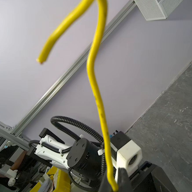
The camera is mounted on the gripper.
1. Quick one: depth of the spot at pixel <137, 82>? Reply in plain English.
The spot at pixel <137, 82> sits about 710 millimetres away.
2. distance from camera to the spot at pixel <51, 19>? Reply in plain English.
590 millimetres or so.
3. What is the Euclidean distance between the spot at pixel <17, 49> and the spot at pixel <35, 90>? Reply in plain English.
Somewhere around 163 millimetres.
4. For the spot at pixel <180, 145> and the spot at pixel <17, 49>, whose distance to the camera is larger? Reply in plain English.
The spot at pixel <17, 49> is further away.
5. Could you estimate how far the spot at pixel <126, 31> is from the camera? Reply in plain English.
630 millimetres, roughly.
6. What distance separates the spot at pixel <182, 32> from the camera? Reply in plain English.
Depth: 667 millimetres.
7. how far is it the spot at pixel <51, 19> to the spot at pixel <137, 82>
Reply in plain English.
Estimated: 445 millimetres.
